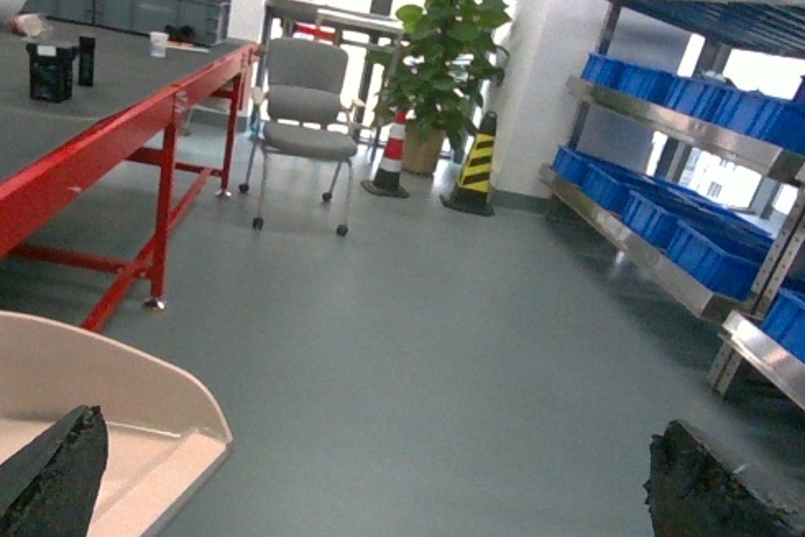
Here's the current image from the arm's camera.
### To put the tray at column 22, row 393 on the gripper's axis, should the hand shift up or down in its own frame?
down

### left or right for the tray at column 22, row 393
left

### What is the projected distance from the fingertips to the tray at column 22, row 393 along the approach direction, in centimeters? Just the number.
18.0

